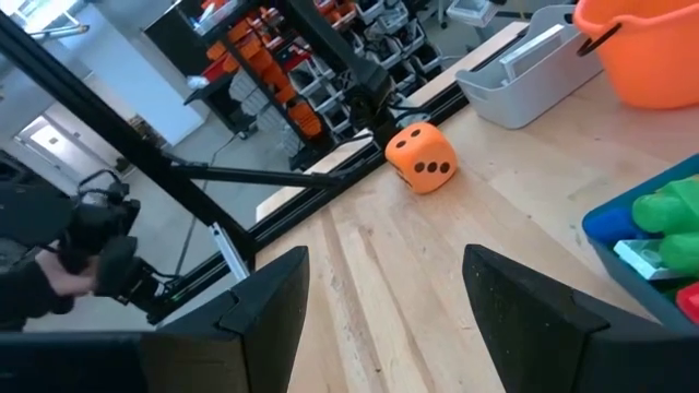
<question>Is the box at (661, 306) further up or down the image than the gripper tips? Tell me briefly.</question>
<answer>The box at (661, 306) is further down in the image.</answer>
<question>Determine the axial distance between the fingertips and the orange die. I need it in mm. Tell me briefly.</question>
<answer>Approx. 404 mm.</answer>
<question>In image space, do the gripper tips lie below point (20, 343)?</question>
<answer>No.</answer>
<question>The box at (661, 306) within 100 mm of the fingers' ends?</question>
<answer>No</answer>
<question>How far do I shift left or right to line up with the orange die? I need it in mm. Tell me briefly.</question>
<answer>Best guess: 90 mm to the right.</answer>
